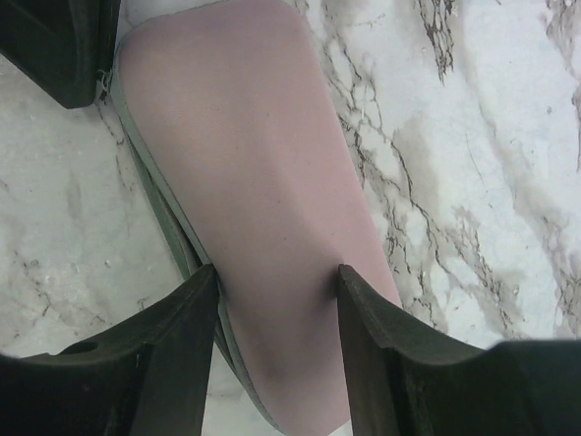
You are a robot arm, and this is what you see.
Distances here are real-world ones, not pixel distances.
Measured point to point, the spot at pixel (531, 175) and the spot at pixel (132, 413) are 10 inches apart.
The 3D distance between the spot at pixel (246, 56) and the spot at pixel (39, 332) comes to 6 inches.
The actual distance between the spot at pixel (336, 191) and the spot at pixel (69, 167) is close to 4 inches.
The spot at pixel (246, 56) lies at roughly 5 inches from the camera.
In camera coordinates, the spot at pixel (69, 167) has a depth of 6 inches.
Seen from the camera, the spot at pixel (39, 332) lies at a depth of 7 inches.
